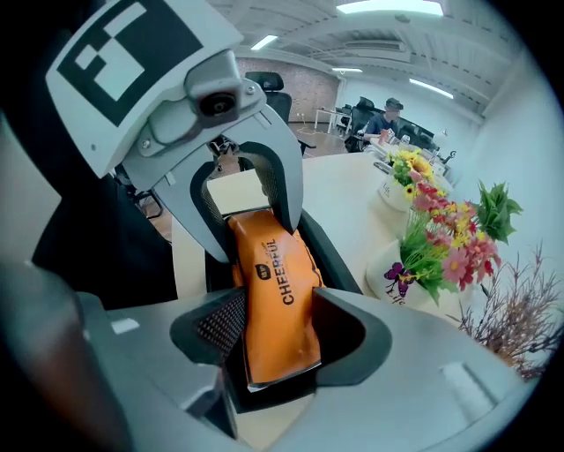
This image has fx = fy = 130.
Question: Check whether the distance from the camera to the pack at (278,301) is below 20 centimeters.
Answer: yes

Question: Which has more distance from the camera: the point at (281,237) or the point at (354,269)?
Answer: the point at (354,269)

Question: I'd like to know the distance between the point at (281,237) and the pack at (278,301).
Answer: 5.5 centimeters

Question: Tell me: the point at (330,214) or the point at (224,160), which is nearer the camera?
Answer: the point at (330,214)

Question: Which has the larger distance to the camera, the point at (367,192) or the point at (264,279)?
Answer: the point at (367,192)

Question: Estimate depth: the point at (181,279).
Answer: 19.1 centimeters

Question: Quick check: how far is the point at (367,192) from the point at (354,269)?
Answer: 29.6 centimeters

